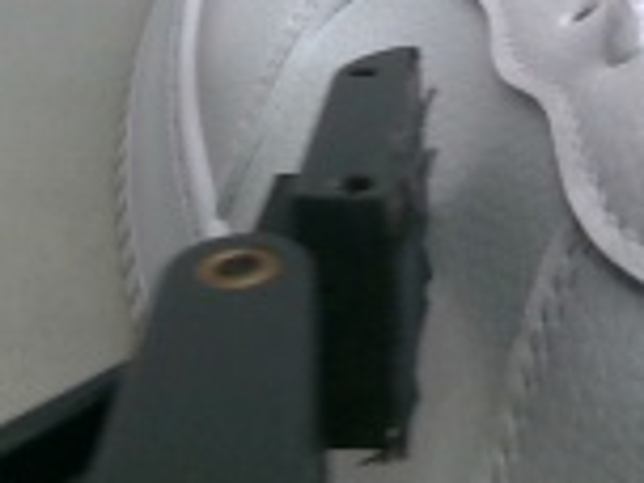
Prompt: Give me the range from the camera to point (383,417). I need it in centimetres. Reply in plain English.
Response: Point (383,417) sits 8.7 cm from the camera.

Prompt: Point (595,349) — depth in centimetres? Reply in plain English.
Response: Along the camera's viewing axis, point (595,349) is 8.0 cm out.

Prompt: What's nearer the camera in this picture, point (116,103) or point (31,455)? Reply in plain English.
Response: Of point (116,103) and point (31,455), the lower depth value goes to point (31,455).

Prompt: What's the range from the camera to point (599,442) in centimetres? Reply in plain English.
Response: The depth of point (599,442) is 7.8 cm.

